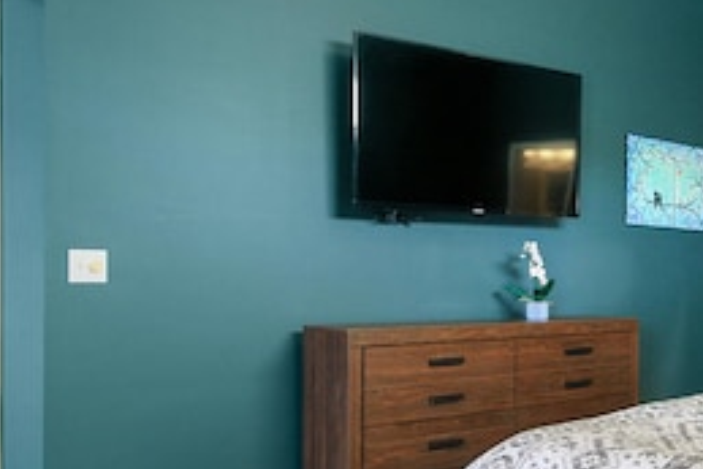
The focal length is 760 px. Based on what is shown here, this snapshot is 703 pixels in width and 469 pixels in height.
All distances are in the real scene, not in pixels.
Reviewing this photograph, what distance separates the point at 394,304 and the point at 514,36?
1.45m

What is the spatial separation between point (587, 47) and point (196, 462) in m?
2.73

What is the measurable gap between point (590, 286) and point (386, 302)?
1.18m

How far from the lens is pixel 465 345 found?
2.93 meters

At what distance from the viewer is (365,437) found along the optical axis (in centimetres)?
275

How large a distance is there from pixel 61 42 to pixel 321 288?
1.22 m

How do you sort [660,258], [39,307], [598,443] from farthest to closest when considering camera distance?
[660,258], [39,307], [598,443]

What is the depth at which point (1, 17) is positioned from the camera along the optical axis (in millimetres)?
2927

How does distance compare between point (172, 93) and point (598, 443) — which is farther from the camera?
point (172, 93)

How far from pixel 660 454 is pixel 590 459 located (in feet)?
0.41

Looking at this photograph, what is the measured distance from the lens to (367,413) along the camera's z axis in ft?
9.04

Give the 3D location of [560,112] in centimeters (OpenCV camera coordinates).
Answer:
(102, -59, 359)

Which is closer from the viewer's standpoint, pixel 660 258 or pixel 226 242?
pixel 226 242

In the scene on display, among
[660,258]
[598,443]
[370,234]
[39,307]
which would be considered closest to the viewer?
[598,443]

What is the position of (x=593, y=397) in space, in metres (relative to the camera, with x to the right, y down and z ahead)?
(1.07, 0.72, 3.19)

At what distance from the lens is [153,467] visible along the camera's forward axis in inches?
114

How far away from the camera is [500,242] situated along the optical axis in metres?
3.58

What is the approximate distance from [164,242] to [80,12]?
2.64 ft

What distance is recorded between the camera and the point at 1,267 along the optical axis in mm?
2845

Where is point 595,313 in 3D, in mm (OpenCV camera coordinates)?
(1284, 414, 3798)

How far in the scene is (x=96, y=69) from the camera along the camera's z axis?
2900mm

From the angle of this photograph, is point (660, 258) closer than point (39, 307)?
No

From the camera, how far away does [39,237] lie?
280 centimetres
